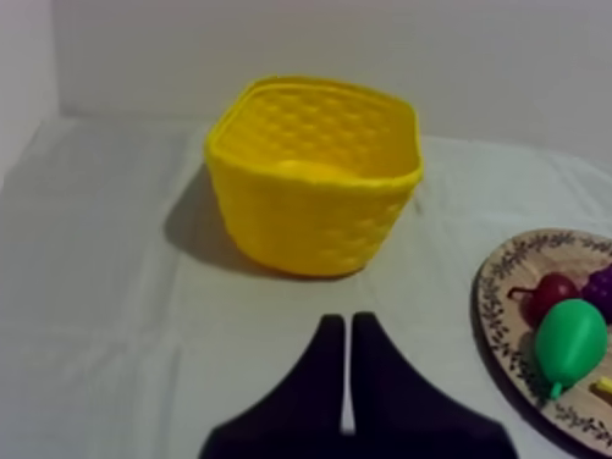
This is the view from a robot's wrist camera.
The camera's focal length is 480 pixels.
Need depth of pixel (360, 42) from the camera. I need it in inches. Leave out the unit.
25.1
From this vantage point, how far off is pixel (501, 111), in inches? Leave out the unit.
27.5
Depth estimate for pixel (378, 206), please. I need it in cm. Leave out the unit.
38.6
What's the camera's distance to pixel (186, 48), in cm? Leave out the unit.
63.2
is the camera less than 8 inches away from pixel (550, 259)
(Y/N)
N
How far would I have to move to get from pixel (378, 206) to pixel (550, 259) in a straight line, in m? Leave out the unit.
0.245
